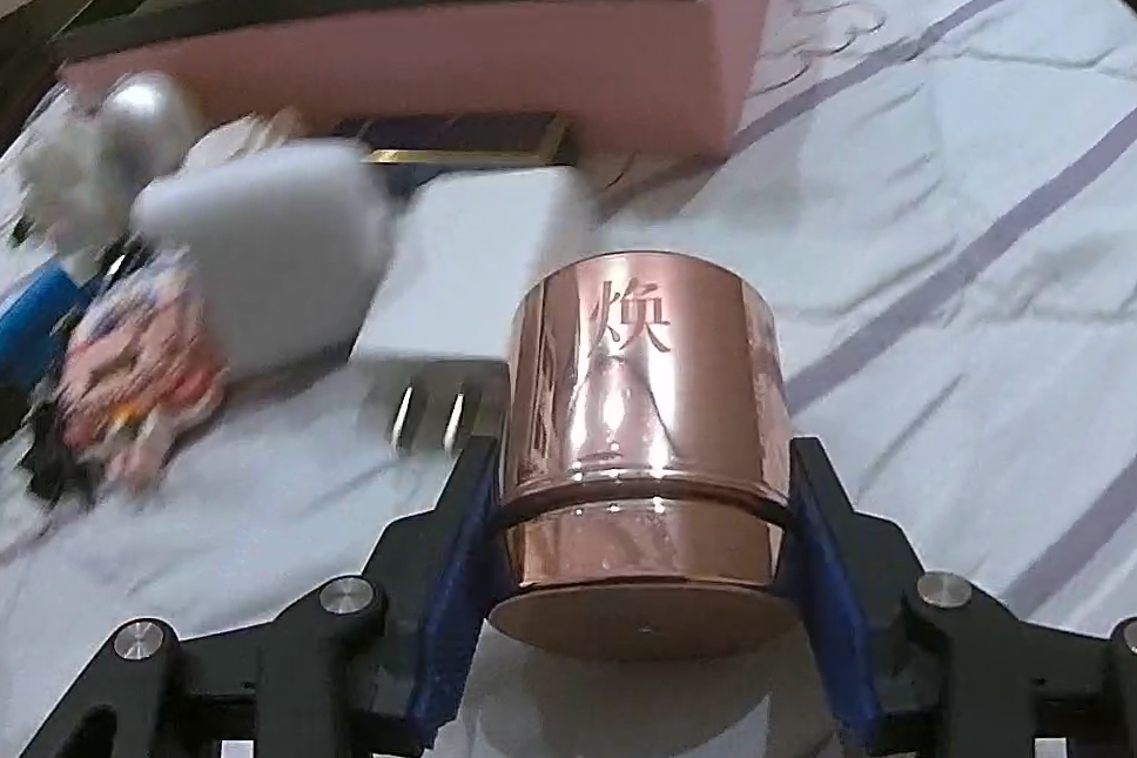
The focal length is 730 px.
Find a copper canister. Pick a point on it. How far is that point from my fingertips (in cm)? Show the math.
Where the fingertips would meet: at (644, 475), depth: about 12.9 cm
Copper canister: at (641, 424), depth: about 8.7 cm
Forward = object depth - fingertip depth = 8.7 - 12.9 = -4.2 cm
Right of the fingertips: about -0.1 cm
Down from the fingertips: about -1.8 cm
Total distance = sqrt(forward^2 + right^2 + down^2) = sqrt((-4.2)^2 + (-0.1)^2 + (-1.8)^2) = 4.6 cm
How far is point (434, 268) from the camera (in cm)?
14.4
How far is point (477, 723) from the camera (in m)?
0.100
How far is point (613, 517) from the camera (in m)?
0.080
